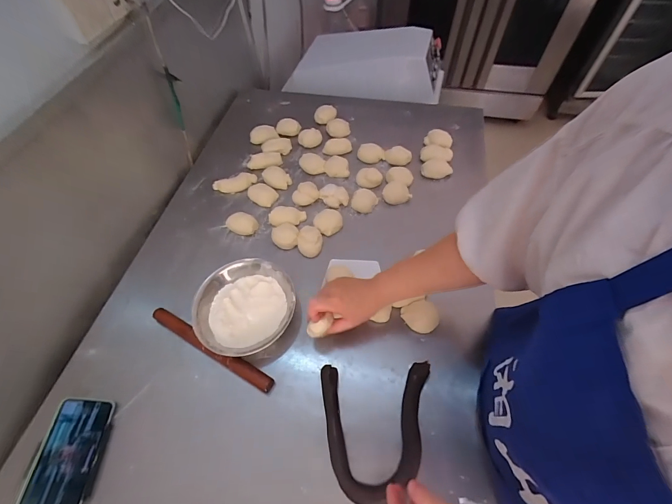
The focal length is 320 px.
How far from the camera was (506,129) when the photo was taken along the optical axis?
1.936 m

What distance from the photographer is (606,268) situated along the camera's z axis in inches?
8.53

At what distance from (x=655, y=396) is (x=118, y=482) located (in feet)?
2.206

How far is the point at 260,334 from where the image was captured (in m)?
0.587

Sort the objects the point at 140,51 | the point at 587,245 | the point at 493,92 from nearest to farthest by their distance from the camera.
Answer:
the point at 587,245 → the point at 140,51 → the point at 493,92

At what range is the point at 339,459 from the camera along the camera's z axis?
479 mm

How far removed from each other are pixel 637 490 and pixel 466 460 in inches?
14.33

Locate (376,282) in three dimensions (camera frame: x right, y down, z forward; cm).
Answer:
(6.8, 5.1, 52.0)

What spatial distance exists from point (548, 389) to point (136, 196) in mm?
837

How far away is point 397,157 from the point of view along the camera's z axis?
0.820 metres

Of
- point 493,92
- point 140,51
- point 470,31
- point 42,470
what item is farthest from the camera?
point 493,92

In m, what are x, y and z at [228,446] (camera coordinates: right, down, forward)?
(-0.177, 0.320, 0.519)

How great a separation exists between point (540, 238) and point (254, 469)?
1.713 feet

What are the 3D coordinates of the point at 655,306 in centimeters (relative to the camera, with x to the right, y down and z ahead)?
(18.7, 3.2, 18.4)

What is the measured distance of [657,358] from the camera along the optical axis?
181mm

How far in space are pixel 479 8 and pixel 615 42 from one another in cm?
68.4

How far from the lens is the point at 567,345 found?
24.5 cm

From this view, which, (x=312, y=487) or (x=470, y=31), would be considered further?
(x=470, y=31)

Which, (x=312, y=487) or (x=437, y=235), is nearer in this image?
(x=312, y=487)

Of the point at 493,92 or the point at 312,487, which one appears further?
the point at 493,92

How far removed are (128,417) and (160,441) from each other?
76 millimetres

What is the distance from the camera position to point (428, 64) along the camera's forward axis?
101.8 centimetres

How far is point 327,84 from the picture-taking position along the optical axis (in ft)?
3.392
